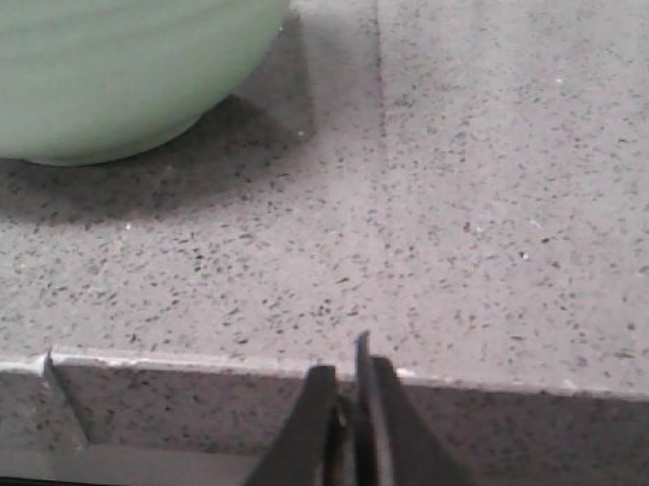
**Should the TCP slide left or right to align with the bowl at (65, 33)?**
left

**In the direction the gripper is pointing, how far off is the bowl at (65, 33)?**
10.0 centimeters

